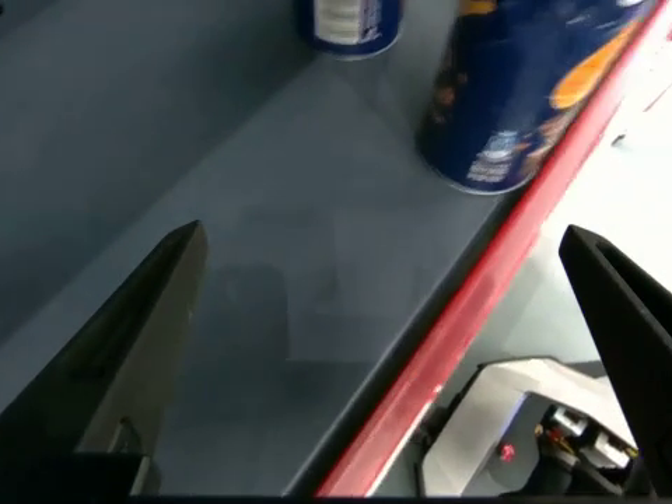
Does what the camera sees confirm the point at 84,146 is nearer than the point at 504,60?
No

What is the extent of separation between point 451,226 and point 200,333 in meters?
0.13

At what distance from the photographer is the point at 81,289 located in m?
0.21

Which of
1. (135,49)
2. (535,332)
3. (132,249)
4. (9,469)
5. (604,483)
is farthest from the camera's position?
(535,332)

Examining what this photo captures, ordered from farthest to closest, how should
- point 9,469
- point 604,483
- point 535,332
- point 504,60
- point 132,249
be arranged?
1. point 535,332
2. point 604,483
3. point 132,249
4. point 504,60
5. point 9,469

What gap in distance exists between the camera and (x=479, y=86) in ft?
0.61

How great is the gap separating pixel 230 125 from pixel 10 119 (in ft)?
0.39

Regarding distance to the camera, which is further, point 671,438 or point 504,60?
point 504,60

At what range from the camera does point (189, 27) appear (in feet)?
0.93

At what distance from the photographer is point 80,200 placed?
234 mm

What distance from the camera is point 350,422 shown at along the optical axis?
19.0 cm

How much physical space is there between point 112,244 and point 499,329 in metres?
1.09

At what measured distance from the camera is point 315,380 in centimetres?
19.6

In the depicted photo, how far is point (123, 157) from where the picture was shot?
9.62 inches

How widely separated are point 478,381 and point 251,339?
825 millimetres

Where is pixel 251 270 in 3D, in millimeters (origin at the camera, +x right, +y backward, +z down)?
(-40, -217, 9)

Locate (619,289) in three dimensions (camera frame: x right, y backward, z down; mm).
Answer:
(62, -98, 8)

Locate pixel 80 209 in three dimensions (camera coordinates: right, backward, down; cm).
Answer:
(-12.7, -23.2, -2.1)

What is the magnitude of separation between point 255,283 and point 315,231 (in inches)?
1.51

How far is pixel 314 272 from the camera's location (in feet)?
0.71

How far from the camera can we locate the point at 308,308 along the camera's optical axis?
0.21m

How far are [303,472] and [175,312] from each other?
11.1 centimetres

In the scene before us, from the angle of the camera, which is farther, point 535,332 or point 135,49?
point 535,332
